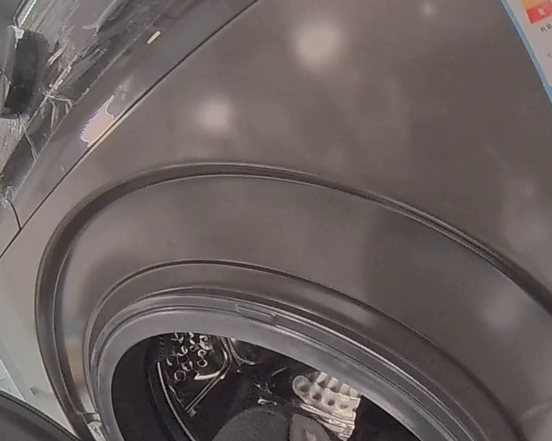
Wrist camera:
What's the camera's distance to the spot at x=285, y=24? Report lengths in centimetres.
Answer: Approx. 12.1 cm
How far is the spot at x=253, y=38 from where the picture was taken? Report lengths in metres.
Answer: Approx. 0.128 m
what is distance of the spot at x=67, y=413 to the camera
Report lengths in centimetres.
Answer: Approx. 31.2 cm
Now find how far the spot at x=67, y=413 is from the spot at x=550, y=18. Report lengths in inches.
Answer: Approx. 18.5 in
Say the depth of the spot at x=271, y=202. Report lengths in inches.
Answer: Approx. 5.9 in
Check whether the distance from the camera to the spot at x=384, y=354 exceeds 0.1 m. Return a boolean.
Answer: True
